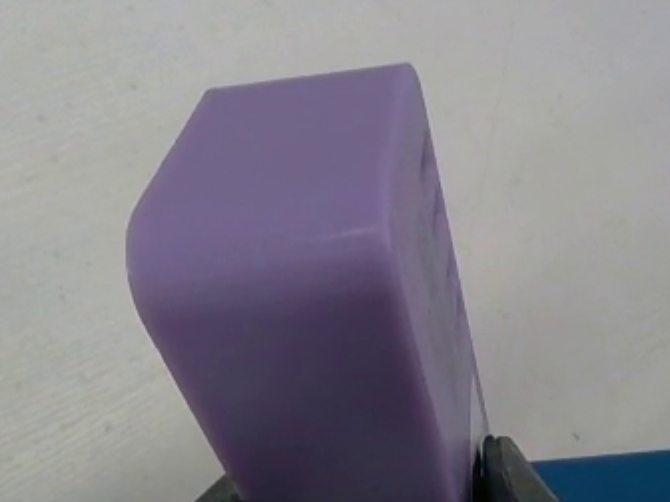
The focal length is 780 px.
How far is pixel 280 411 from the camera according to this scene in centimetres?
9.8

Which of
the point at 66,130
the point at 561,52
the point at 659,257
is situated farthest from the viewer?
the point at 561,52

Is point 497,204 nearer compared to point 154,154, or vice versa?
point 154,154

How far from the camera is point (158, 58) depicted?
386 millimetres

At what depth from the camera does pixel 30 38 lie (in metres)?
0.367

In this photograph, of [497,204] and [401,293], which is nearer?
[401,293]

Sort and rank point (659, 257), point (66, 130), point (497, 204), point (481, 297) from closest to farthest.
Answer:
1. point (66, 130)
2. point (481, 297)
3. point (497, 204)
4. point (659, 257)

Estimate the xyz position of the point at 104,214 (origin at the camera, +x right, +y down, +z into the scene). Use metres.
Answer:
(-0.097, -0.015, 0.348)

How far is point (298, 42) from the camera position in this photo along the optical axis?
41.8 cm

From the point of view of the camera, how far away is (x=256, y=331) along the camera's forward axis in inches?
3.54

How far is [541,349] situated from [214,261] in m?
0.343

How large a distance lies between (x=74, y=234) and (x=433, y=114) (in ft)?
0.657

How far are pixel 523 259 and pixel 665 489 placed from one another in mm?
273

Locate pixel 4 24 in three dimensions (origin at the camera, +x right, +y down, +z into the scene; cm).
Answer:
(-14.2, -9.7, 36.5)

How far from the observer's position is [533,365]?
0.397m

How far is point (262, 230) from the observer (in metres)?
0.086

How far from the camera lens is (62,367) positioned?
1.046ft

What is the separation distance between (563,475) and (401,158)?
3.86 inches

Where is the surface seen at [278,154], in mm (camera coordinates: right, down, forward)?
(-7, -11, 97)

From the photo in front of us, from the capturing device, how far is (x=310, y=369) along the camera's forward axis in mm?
93

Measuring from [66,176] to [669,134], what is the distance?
37.0 centimetres

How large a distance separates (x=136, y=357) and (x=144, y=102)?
12.0 centimetres

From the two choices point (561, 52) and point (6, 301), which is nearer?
point (6, 301)
